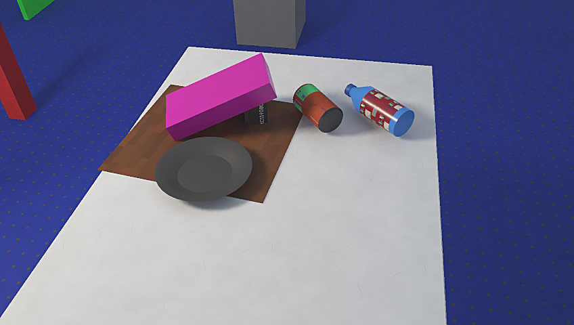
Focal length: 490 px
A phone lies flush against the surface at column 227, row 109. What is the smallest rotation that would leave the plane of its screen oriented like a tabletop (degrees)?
90
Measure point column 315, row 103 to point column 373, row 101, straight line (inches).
5.2
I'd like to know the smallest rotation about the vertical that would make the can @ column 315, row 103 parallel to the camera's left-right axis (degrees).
61
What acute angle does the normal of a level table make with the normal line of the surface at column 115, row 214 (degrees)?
0
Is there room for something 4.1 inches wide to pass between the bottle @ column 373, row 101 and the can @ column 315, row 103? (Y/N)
N.
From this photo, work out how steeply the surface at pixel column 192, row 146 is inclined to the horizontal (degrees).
24
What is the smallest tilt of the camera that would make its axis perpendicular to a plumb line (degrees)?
42
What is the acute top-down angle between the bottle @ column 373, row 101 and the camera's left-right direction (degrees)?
53
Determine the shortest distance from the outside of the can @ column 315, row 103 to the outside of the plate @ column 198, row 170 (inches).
6.7
